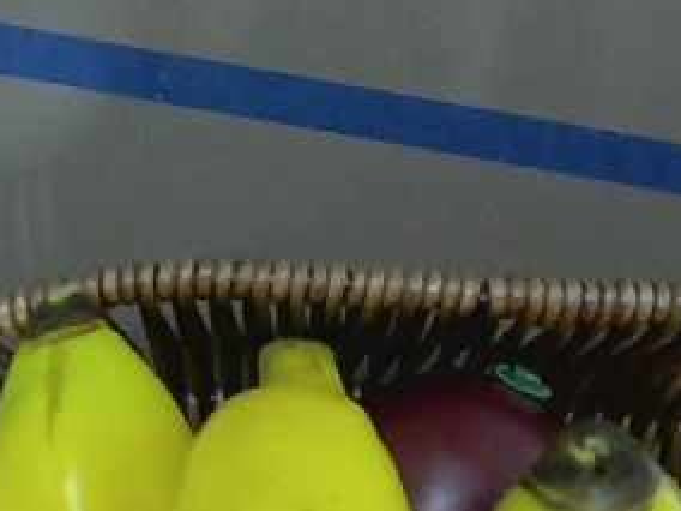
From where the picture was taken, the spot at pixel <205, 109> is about 21.9 centimeters away.
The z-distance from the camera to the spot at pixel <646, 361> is 21.1 centimeters.
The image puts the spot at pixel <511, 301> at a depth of 19.0 centimeters.
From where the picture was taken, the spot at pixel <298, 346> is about 17.8 centimeters away.
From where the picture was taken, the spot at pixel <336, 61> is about 21.9 centimeters away.
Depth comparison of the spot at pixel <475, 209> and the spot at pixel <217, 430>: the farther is the spot at pixel <475, 209>.
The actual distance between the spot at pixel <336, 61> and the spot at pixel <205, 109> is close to 2.7 centimeters.
